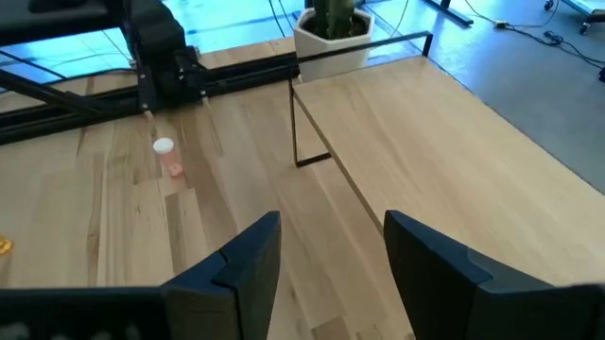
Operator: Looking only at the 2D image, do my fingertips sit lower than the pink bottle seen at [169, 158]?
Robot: yes
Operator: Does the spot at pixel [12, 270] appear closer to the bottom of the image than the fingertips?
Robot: yes
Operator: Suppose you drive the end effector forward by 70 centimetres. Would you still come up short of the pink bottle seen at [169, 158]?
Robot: no
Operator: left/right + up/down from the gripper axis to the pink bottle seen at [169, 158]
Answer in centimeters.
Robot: 21.8 centimetres to the left, 8.7 centimetres down
